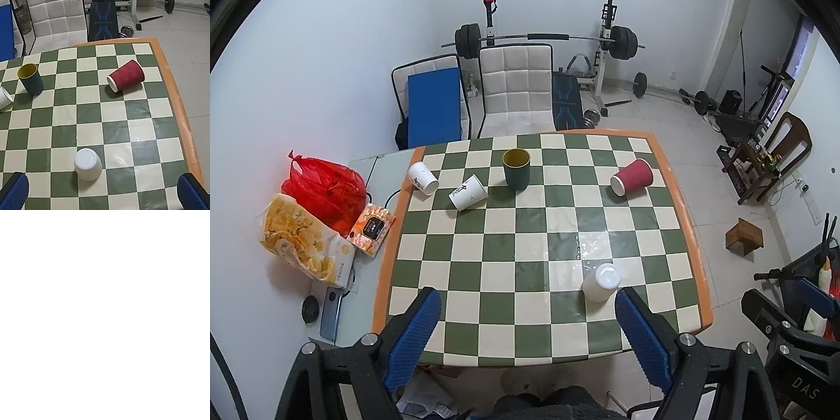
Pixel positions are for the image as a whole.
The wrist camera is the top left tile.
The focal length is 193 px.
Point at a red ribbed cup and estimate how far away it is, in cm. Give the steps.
Location: (125, 76)
Edge pixels: (120, 66), (130, 86)
Apparent span = √((130 − 120)² + (86 − 66)²) = 22 px
True span ≈ 7.9 cm
Distance = focal length × true span ÷ apparent span = 193 × 7.9 ÷ 22 = 69.3 cm
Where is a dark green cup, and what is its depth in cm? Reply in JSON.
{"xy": [30, 78], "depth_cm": 63.8}
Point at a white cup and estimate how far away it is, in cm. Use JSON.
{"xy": [88, 165], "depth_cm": 49.1}
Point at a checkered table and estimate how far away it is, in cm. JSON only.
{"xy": [72, 127], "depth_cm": 65.2}
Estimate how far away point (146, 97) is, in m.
0.695
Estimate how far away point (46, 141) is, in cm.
63.2
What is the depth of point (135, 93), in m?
0.705
